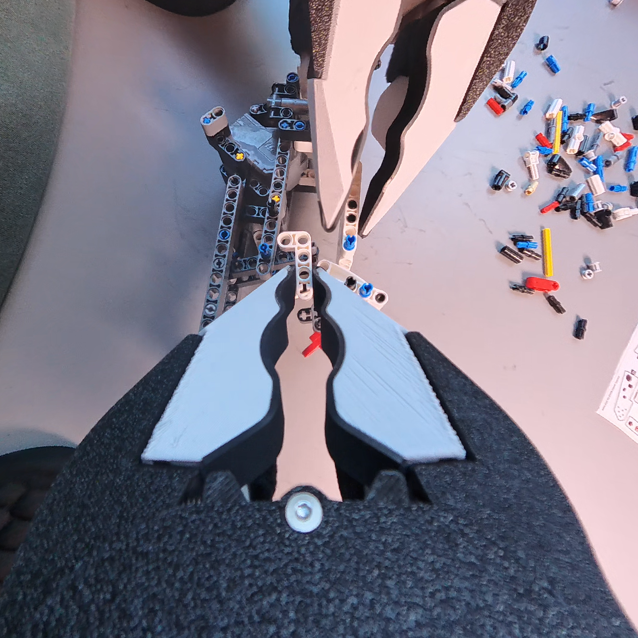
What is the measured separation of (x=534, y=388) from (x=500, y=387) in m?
0.029

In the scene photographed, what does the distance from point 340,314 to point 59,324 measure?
0.196 meters

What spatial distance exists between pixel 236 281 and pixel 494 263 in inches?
8.08

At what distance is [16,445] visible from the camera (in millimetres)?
191

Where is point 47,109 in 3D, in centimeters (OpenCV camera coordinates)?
(-16.7, -13.0, 18.7)

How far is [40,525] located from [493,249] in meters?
0.292

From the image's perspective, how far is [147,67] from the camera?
221 millimetres

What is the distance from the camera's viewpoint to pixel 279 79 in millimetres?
239

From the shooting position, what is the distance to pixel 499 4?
12.2cm

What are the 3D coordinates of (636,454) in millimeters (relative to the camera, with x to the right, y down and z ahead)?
(245, 103, 268)

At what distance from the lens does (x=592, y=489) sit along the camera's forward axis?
25.8 centimetres

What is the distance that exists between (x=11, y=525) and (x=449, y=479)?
0.229 metres

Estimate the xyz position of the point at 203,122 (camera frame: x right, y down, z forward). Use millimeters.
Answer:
(-61, -103, 162)

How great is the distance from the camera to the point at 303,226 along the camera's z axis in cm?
23.4

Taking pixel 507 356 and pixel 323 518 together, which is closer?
pixel 323 518

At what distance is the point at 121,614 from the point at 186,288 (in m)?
0.194

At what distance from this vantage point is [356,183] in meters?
0.168

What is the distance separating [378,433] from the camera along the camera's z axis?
0.070 m

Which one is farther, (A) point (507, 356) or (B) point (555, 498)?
(A) point (507, 356)

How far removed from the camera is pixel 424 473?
64 millimetres
